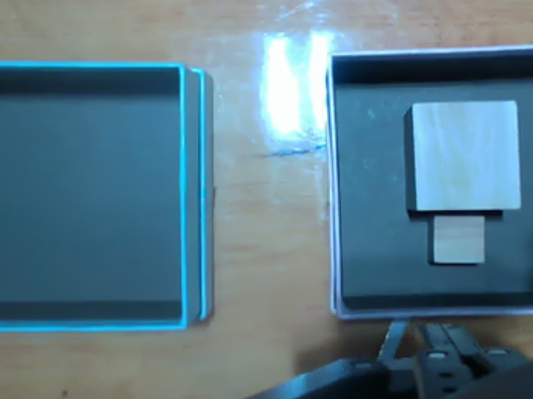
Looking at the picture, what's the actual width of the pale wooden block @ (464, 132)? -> 5.7 cm.
